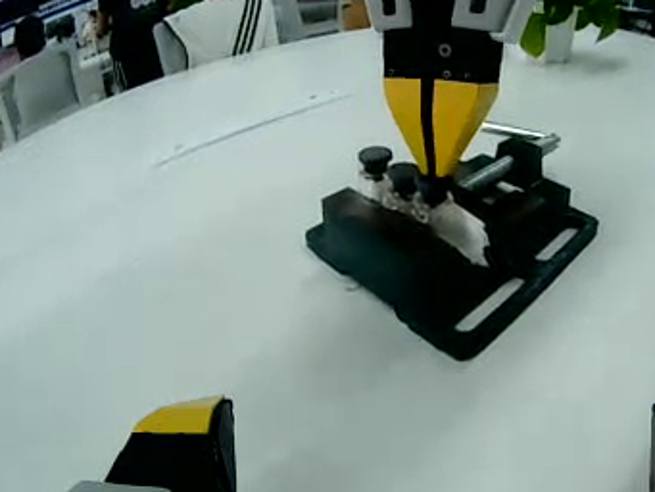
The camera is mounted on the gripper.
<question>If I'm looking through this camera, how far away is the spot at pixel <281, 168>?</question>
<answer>approximately 37.7 cm</answer>
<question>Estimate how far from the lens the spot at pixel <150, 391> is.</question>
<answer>approximately 19.1 cm</answer>
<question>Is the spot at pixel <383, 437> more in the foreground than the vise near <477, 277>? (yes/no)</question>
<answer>yes</answer>
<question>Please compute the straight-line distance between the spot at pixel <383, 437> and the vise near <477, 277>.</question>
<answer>approximately 9.5 cm</answer>
